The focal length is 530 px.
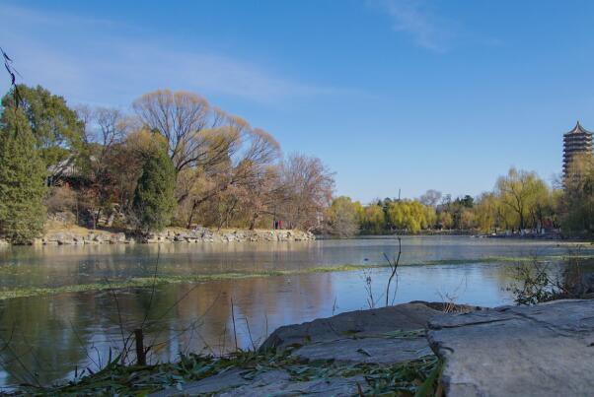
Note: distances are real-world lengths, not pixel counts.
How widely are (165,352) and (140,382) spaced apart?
363 centimetres

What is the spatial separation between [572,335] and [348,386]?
87 cm

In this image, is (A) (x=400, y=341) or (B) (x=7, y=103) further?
(B) (x=7, y=103)

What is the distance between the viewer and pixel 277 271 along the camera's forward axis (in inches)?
653

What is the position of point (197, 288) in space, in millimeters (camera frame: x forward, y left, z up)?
(12539, 2345, -2124)

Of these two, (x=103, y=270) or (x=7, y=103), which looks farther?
(x=7, y=103)

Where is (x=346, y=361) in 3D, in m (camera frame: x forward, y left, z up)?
(2.76, -0.26, -0.85)

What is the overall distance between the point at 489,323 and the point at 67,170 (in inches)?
1792

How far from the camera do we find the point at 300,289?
41.1ft

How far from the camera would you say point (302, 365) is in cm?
280

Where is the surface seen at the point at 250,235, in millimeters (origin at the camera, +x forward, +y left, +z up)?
(46500, 4111, -3289)

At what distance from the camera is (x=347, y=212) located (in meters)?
60.7

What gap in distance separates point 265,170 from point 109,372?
45.6 m

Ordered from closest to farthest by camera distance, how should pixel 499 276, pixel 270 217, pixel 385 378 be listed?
pixel 385 378, pixel 499 276, pixel 270 217

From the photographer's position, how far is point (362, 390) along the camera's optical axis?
2008 millimetres

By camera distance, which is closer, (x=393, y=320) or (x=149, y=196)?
(x=393, y=320)

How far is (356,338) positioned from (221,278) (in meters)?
11.4

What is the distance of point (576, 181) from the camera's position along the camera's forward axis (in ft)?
146

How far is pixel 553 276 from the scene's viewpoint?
13.4 meters

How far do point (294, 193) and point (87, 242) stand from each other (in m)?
21.8

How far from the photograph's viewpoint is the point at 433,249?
29625mm

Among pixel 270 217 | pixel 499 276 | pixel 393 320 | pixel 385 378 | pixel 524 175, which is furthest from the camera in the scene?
pixel 524 175

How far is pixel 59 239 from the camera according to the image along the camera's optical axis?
115 ft
